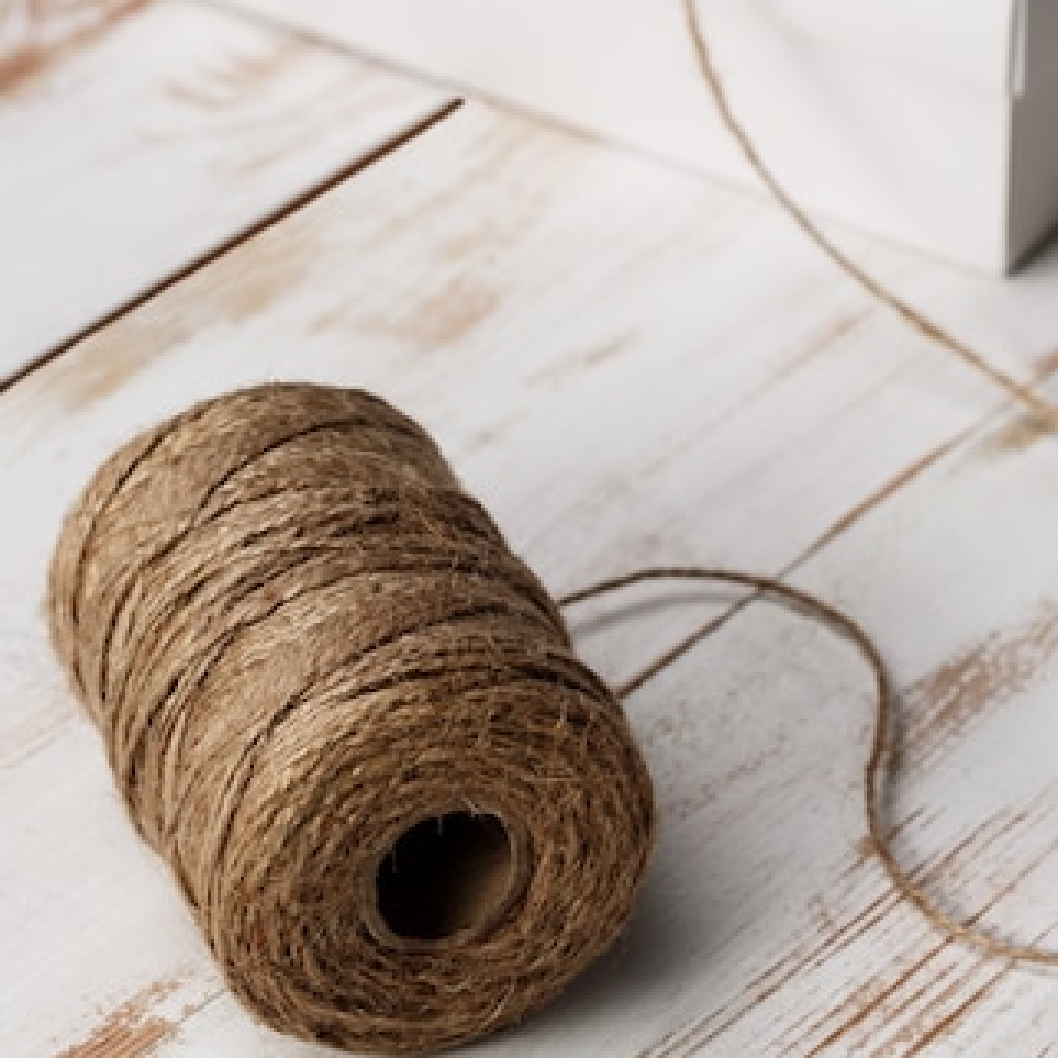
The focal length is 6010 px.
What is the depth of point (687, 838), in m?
0.954
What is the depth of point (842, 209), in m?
1.087
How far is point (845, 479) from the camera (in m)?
1.027
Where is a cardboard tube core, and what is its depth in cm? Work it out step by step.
Pixel: (446, 878)
Edges: (383, 921), (509, 835)
Apparent span = √((509 - 383)² + (921 - 835)²) = 153 px
True span ≈ 2.3 cm
Distance from the camera = focal length · true span / apparent span = 6010 · 2.3 / 153 = 90.3 cm
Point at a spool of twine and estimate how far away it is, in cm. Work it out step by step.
Pixel: (347, 720)
Edges: (169, 423), (532, 1010)
Apparent span = √((532 - 169)² + (1010 - 423)²) = 690 px
True span ≈ 10.3 cm
Distance from the camera = focal length · true span / apparent span = 6010 · 10.3 / 690 = 89.7 cm
